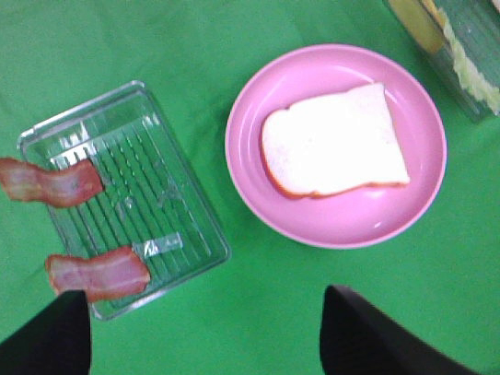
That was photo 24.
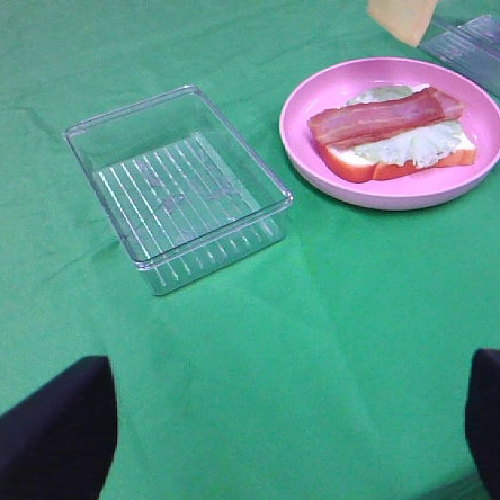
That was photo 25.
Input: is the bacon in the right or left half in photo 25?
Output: Right.
